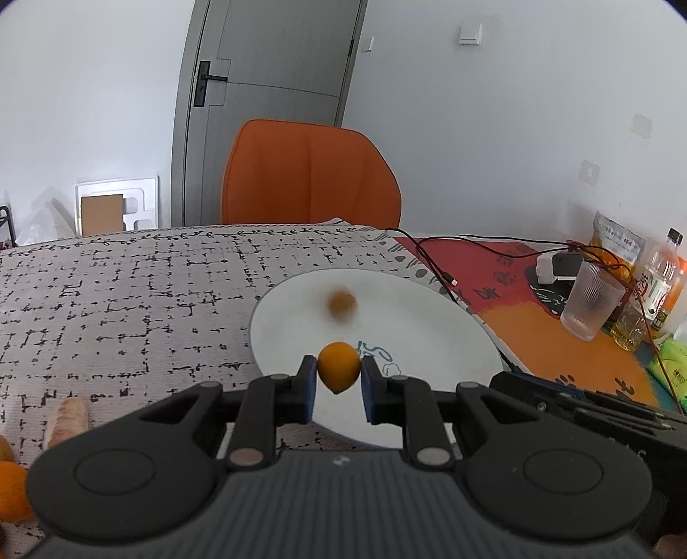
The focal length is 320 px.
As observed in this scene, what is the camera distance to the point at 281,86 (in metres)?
1.362

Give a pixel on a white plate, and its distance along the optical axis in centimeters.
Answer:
(429, 340), 29.1 centimeters

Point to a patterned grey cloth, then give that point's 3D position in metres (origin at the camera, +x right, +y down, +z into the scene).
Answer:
(128, 293), at (-0.213, 0.006, 0.270)

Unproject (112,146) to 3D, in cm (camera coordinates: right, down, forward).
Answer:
(-110.5, -67.7, 113.7)

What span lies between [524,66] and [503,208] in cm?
45.8

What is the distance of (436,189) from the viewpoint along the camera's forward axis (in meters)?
1.085

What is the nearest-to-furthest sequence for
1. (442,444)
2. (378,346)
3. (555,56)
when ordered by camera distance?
(442,444) < (378,346) < (555,56)

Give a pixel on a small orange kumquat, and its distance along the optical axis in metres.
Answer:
(339, 366), 0.132 metres

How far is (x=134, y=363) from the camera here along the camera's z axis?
20.4 cm

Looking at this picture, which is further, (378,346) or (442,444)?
(378,346)

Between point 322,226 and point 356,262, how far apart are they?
12.1 centimetres

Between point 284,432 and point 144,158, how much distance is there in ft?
5.183

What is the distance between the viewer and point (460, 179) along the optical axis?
38.36 inches

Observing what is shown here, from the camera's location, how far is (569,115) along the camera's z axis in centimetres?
57.9

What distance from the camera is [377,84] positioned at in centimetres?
128.7

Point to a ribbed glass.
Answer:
[590, 300]

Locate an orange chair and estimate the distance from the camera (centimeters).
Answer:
(309, 171), 75.3 centimeters

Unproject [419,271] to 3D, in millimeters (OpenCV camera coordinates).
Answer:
(107, -22, 426)

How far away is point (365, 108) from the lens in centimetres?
139.6

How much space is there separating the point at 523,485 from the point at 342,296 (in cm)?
26.6

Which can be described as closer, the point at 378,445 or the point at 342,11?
the point at 378,445

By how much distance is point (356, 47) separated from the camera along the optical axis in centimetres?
136.8
